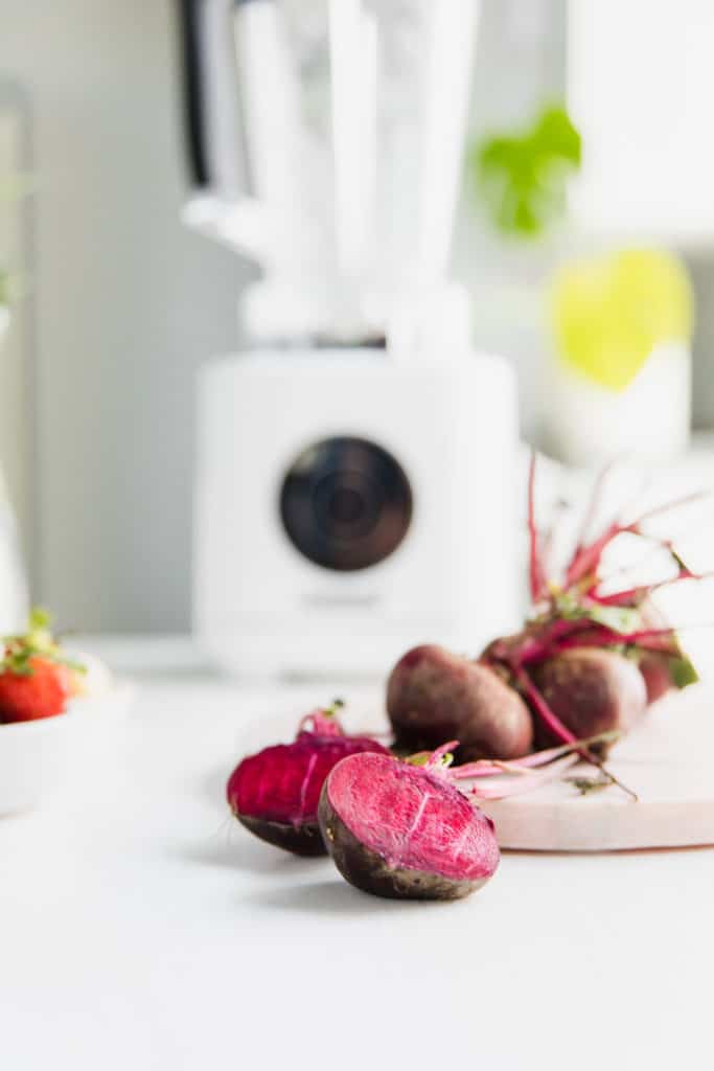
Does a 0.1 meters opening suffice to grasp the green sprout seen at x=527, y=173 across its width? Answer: Yes
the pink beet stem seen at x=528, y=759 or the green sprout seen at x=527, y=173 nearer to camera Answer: The pink beet stem
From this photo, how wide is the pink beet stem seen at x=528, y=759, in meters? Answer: 0.005 meters
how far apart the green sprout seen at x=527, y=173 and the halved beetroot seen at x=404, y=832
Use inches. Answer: 32.8 inches
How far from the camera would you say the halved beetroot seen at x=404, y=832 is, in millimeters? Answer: 621 millimeters
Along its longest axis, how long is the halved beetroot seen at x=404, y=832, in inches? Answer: 2.3 inches
